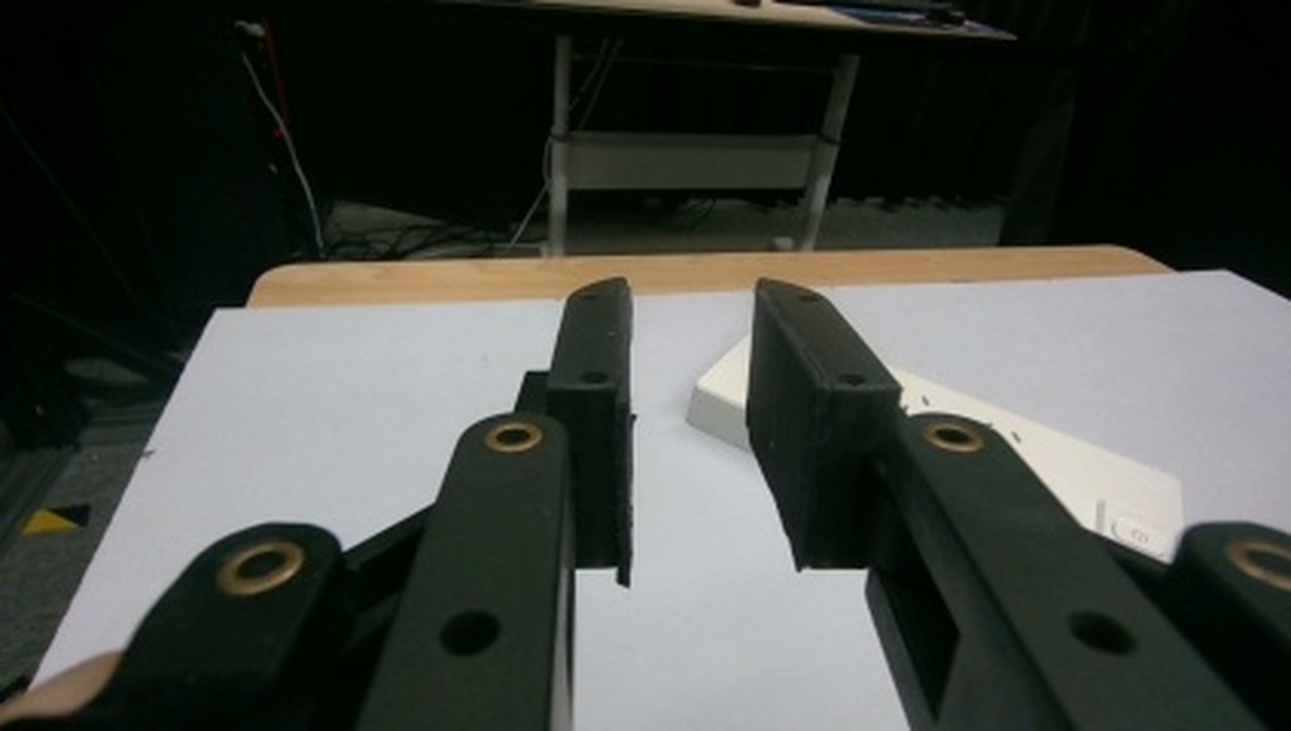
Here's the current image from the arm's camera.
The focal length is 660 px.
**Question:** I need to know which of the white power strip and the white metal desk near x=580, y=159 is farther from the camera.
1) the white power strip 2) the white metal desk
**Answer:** 2)

